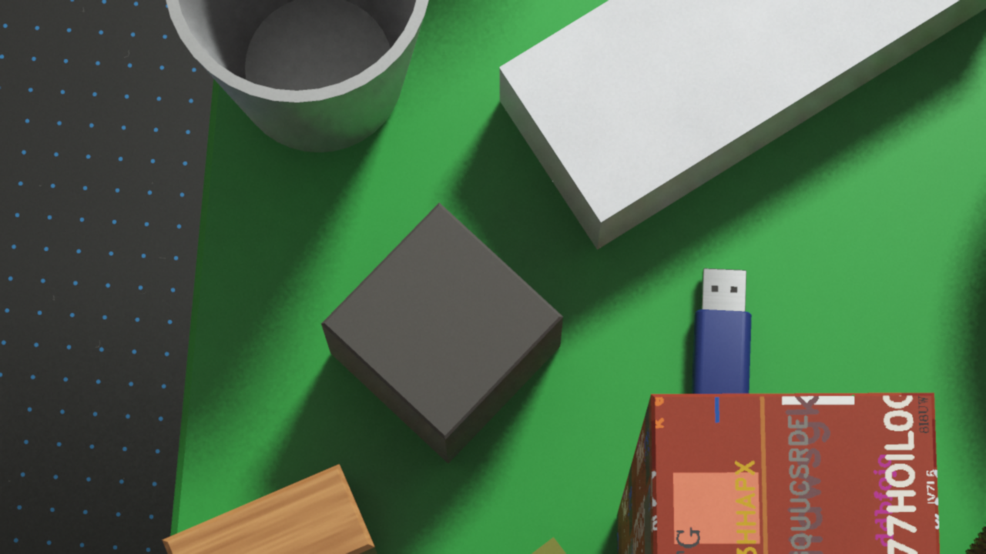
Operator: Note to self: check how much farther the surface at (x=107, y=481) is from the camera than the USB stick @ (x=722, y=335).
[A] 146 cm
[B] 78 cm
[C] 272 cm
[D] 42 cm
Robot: B
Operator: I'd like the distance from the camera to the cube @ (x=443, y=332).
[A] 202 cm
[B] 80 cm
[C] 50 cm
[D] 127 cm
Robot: B
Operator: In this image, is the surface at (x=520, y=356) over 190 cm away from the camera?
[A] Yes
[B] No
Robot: B
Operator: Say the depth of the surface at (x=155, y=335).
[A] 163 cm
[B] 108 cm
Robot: A
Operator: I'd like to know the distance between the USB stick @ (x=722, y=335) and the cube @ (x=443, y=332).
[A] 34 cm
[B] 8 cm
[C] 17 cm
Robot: B
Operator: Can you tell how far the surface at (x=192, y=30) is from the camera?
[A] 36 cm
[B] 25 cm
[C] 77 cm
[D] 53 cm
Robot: C
